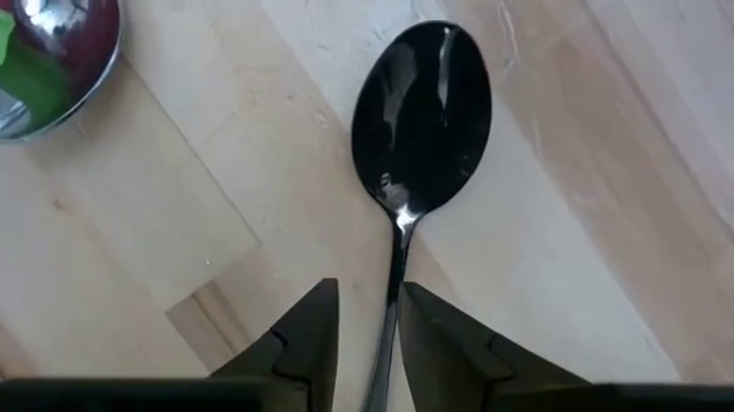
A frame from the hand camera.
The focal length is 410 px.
[request] Horizontally in the image, which side of the black spoon located at x=422, y=114 is the gripper on?
[reply] left
[request] Which vertical direction in the frame gets the black spoon located at x=422, y=114 over to the thin metal handle located at x=377, y=403?
[reply] down
